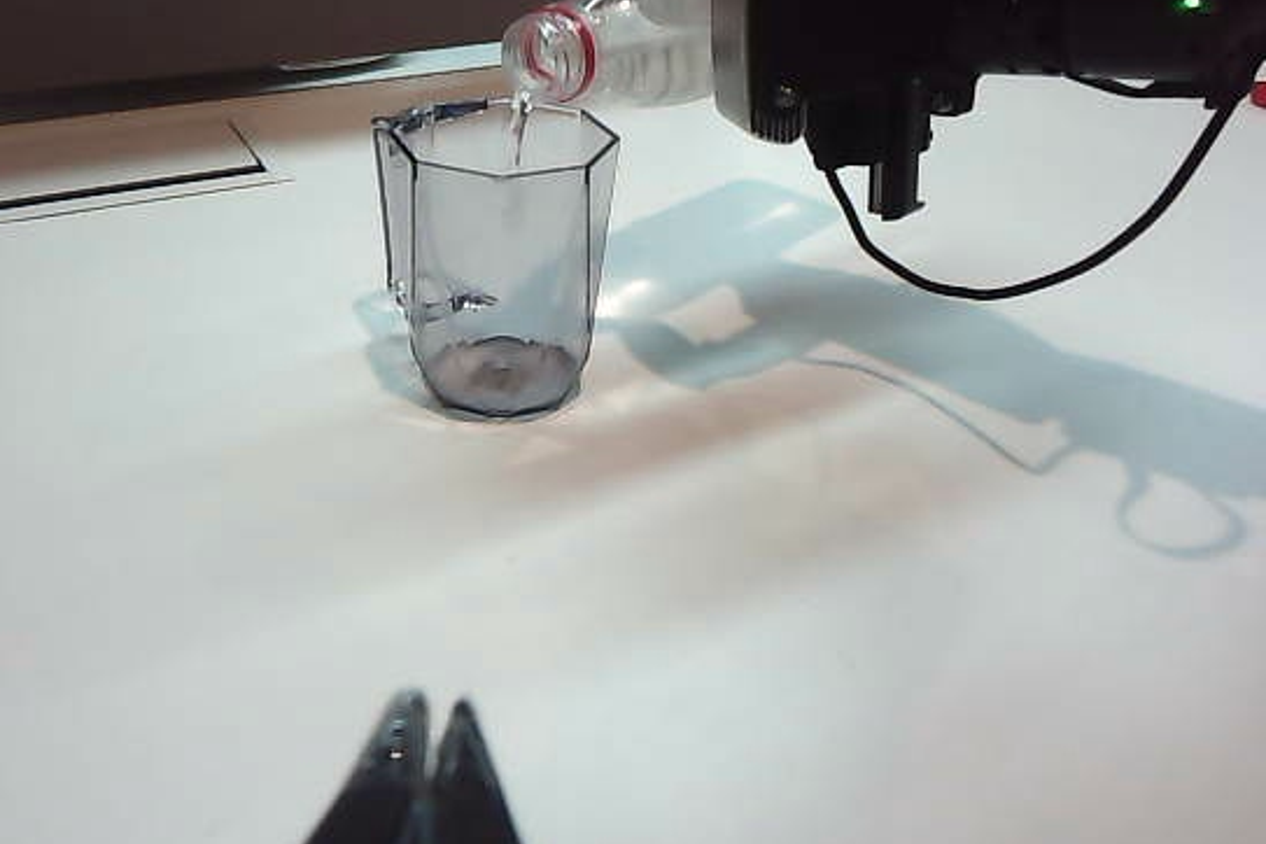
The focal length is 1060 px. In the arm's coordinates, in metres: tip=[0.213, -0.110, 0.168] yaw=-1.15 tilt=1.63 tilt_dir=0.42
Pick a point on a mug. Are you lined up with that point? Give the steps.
Mug: pixel (495, 255)
Spot straight below the gripper: below the image
Offset right in the image ≈ -0.009 m
Offset up in the image ≈ 0.270 m
Image right, in the arm's axes = (cos(yaw), sin(yaw)) = (cos(-1.15), sin(-1.15)) = (0.408, -0.913)
Image up, in the arm's axes = (-sin(yaw), cos(yaw)) = (0.913, 0.408)
Move = offset right · image right + offset up · image up = -0.009 · (0.408, -0.913) + 0.270 · (0.913, 0.408) = (0.243, 0.118) m
New position = tip + move = (0.213, -0.110) + (0.243, 0.118) = (0.456, 0.008) m
Distance to move = √(0.243² + 0.118²) = 0.270 m
Lined up (within 0.02 m)? 0.270 ≥ 0.02, so no
